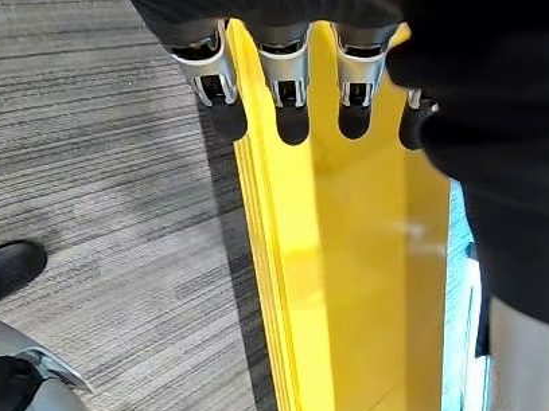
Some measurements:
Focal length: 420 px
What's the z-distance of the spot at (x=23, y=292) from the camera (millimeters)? Close to 581 millimeters.
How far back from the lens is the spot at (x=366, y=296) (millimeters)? About 684 millimeters.
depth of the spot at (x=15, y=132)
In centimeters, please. Maybe 55.1 centimeters.
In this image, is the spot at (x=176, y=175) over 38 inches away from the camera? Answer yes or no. no
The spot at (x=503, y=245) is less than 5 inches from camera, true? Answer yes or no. yes
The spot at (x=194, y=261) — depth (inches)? Roughly 27.7 inches.
